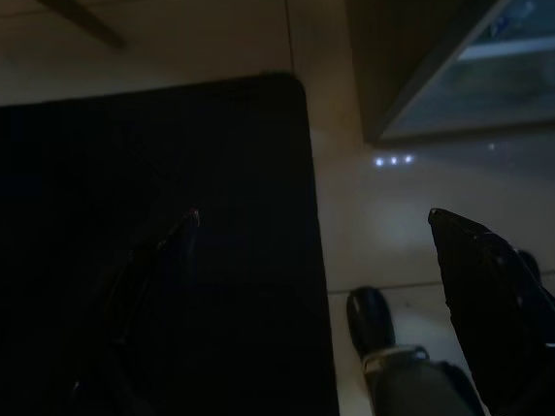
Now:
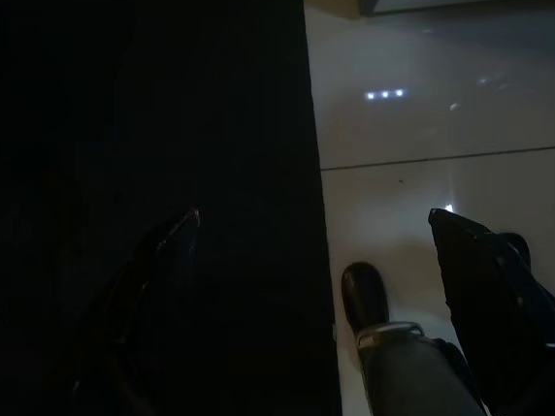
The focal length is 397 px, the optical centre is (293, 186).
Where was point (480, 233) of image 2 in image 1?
on the gripper
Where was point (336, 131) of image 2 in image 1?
[341, 257]
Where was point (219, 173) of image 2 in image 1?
[221, 299]
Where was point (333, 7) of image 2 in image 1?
[338, 131]
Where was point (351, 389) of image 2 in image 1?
out of view
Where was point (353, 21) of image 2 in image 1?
[359, 145]
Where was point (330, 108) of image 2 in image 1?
[335, 233]
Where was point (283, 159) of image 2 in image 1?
[287, 286]
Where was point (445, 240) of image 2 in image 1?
on the gripper
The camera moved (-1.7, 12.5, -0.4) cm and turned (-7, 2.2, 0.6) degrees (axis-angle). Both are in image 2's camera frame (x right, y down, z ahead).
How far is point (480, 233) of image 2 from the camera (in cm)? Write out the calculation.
Same point in image 1: it moves with the camera, so can't triangulate
Depth by eye ≈ 8.9 cm
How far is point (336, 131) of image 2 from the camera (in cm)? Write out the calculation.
Same point in image 1: (341, 257)
Lens distortion: small
With the camera's turn undone = (341, 257) rotated by (7, -2.2, -0.6) degrees = (325, 207)
Disparity in y = 207 - 131 = 76 px
Pixels from centre = 207 - 186 = 21 px
Depth = (focal length × move down - pixels from centre × move ahead) / disparity = (397 × 12.5 - 21 × (-0.4)) / 76 = (4962.5 - (-8.4)) / 76 = 4970.9 / 76 = 65.4 cm
